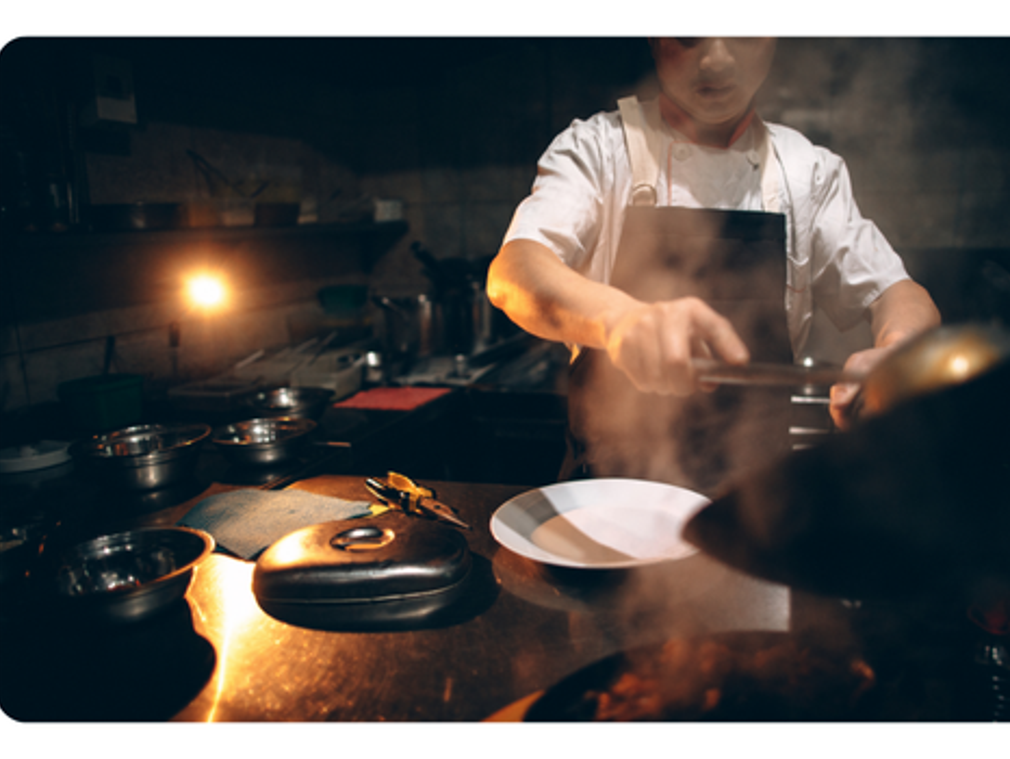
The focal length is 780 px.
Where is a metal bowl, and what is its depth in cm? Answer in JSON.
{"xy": [131, 571], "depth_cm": 83.1}
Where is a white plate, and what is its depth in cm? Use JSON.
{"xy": [599, 523], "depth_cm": 93.5}
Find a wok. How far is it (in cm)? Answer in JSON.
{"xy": [939, 476], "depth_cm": 67.9}
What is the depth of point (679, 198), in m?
1.280
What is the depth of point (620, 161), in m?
1.245
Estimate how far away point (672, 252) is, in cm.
128.7
